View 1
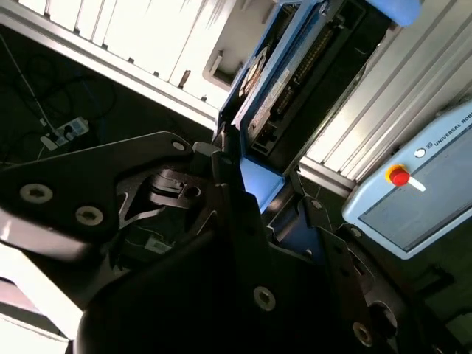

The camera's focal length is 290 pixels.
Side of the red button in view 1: right.
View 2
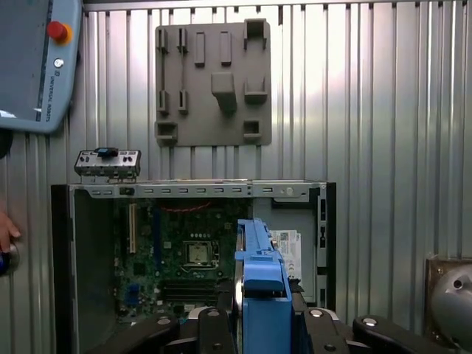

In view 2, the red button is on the left.
